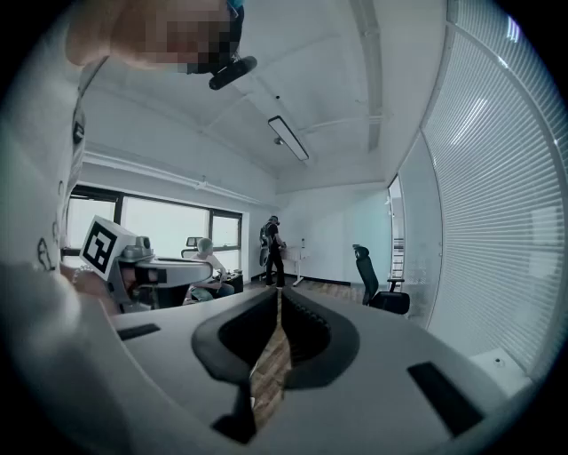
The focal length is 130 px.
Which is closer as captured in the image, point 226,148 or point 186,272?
point 186,272

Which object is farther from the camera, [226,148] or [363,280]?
[226,148]

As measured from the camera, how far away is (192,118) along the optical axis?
1.723 m

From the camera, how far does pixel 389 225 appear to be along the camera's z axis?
2618 mm

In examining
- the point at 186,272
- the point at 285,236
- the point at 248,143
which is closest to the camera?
the point at 186,272

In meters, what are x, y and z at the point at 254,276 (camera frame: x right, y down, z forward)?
(-0.799, 1.463, 3.512)

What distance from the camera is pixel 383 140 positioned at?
216.3 centimetres

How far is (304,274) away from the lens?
3633mm

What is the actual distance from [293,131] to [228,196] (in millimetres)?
1854

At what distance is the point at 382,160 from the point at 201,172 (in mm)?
3875

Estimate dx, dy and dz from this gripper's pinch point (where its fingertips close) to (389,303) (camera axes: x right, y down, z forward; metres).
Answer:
(1.217, 0.855, 1.047)

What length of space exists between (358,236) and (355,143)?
230.4 cm

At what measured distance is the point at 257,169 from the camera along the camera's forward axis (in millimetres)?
3519

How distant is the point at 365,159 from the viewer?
2962 millimetres

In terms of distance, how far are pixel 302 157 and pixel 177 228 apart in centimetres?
284.3

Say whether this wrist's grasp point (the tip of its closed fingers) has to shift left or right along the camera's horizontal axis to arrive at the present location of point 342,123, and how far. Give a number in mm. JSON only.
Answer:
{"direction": "right", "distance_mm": 994}

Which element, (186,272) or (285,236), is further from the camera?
(285,236)

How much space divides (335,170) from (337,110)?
1.641m

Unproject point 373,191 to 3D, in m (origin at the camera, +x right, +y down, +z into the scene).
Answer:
(2.186, -0.788, 2.841)

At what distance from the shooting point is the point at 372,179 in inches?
112.56

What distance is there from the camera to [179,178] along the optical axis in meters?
1.536

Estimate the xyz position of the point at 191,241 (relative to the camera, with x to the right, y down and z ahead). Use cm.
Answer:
(-159.2, 30.0, 204.3)

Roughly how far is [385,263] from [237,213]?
3.879 meters

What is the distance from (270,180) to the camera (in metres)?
4.023

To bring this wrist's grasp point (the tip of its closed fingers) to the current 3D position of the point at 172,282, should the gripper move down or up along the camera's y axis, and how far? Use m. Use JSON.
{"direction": "down", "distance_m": 0.021}

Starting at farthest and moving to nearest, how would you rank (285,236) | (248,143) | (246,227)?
(285,236), (246,227), (248,143)

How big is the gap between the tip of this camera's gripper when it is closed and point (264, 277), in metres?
3.887
